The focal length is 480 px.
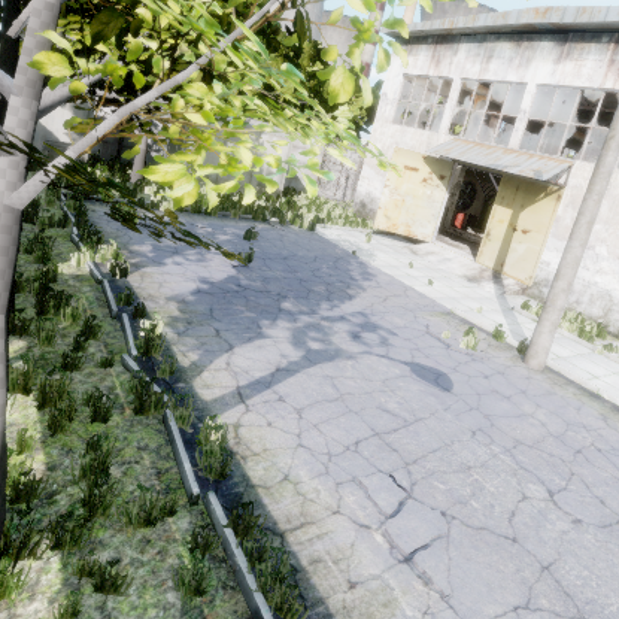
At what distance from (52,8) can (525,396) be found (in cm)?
948

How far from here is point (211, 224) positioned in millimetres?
16853

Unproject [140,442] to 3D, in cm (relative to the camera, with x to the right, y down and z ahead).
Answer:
(-191, 149, 610)

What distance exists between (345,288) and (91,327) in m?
7.09

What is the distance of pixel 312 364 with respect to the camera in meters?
8.77

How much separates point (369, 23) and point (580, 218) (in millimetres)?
9182

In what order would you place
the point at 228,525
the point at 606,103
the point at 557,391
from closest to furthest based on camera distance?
the point at 228,525
the point at 557,391
the point at 606,103

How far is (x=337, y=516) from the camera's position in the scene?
18.3 feet

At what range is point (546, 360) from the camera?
36.9ft

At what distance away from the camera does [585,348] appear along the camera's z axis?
13244 mm

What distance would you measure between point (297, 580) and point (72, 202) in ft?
41.8

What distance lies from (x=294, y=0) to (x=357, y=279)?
12.7 m

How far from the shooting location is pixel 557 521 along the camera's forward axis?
6171 millimetres

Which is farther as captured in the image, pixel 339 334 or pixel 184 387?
pixel 339 334

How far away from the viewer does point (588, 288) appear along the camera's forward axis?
618 inches

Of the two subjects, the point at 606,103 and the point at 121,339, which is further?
the point at 606,103

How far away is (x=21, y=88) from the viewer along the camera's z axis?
3.17 meters

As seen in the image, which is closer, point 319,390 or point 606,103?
point 319,390

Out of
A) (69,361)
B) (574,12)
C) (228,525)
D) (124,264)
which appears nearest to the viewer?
(228,525)

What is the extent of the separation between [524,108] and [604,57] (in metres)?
3.33

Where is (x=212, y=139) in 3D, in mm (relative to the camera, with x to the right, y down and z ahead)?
(-676, -1217, 3369)

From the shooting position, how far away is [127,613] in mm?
4276

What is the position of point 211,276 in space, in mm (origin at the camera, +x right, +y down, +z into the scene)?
(-2310, -859, 11902)
